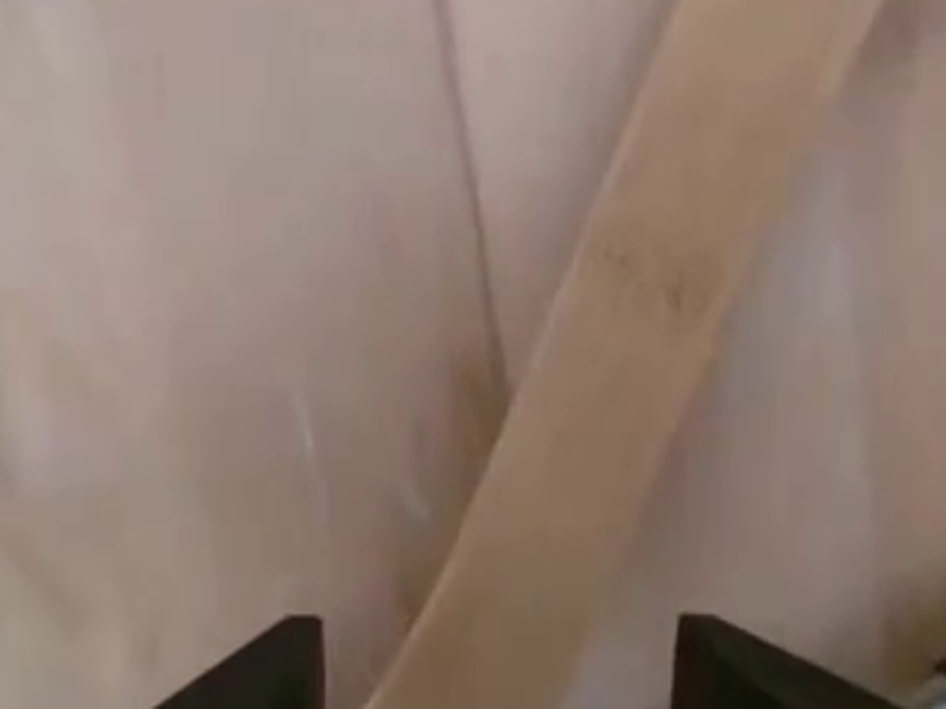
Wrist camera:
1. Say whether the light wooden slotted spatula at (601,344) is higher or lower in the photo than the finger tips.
Higher
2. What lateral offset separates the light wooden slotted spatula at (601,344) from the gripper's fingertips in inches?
Right: 0.5 in
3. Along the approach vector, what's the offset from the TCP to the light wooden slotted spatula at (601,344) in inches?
0.9 in
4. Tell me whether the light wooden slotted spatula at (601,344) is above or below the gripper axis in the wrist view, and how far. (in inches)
Up: 1.3 in
